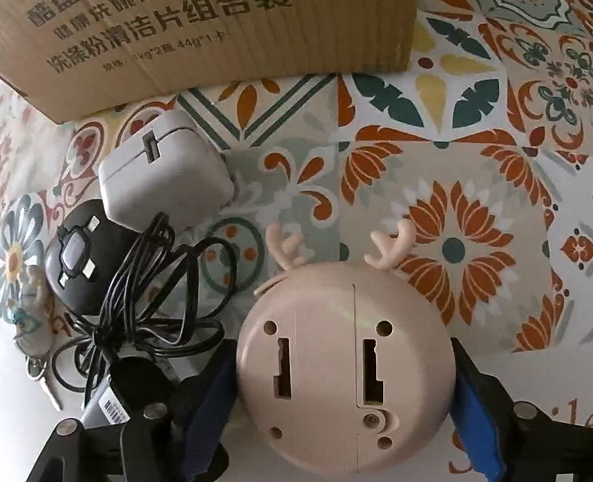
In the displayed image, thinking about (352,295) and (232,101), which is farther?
(232,101)

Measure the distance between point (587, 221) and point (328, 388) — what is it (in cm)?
13.7

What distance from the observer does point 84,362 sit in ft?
0.410

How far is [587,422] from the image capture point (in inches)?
3.45

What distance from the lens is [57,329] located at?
0.152m

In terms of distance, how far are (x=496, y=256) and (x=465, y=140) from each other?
0.054 meters

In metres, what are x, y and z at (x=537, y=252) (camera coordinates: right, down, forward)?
(0.100, 0.004, 0.112)

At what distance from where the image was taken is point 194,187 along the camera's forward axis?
120 millimetres

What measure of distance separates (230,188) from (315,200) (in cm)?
3.6

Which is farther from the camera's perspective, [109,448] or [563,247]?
[563,247]

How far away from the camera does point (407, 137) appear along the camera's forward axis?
0.136 meters

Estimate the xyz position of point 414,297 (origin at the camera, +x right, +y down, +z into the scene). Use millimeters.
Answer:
(33, 16, 88)

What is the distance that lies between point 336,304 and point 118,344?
9.1 centimetres

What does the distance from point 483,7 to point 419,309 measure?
0.200 m

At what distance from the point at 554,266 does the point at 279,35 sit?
153 mm

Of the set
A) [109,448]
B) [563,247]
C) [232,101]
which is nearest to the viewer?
[109,448]

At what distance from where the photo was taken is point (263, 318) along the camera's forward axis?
95 mm

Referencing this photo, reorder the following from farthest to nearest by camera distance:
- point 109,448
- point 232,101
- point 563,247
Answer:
point 232,101 > point 563,247 > point 109,448

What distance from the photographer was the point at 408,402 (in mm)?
78

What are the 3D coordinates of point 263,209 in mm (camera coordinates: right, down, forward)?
(-14, -13, 141)

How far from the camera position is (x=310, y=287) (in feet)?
0.302

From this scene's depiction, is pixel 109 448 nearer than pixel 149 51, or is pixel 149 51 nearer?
pixel 109 448

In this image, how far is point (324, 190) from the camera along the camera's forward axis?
0.137 m
